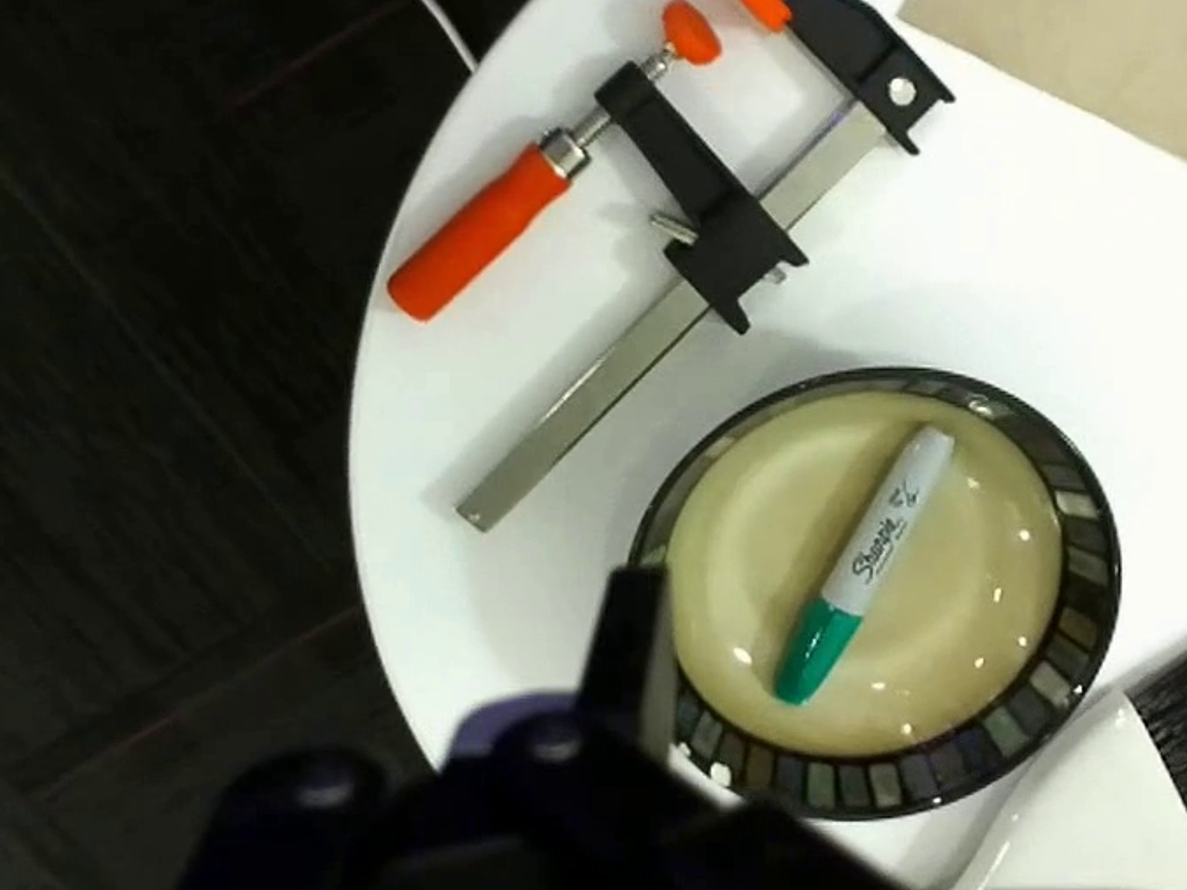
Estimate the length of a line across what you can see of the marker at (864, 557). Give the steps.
Physical size ≈ 13.0 cm
Opposite edges: (785, 699), (937, 428)
Size in pixels = √((937 - 785)² + (699 - 428)²) = 311 px
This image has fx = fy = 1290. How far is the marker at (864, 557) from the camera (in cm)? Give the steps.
Depth = focal length · physical size / size in pixels = 1290 · 13.0 / 311 = 53.9 cm
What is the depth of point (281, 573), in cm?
129.4
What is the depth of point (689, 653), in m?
0.535
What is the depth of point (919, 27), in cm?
48.2
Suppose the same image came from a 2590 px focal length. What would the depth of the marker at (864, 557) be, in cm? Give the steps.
Depth = focal length · physical size / size in pixels = 2590 · 13.0 / 311 = 108.3 cm
